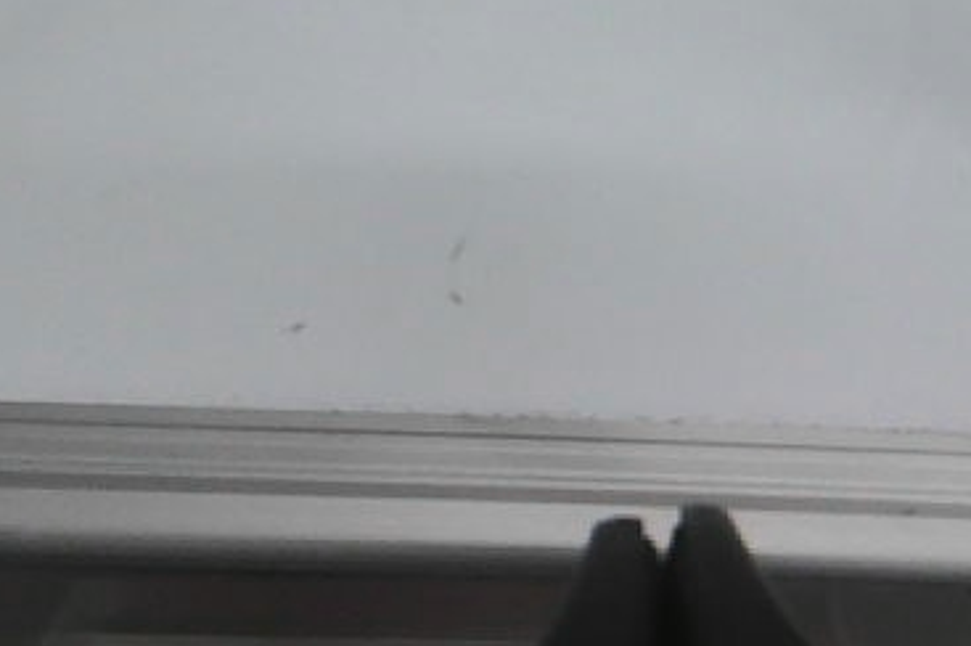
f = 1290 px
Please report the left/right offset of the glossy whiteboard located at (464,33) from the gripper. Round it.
3 cm left
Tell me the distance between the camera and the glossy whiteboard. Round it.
about 19 cm
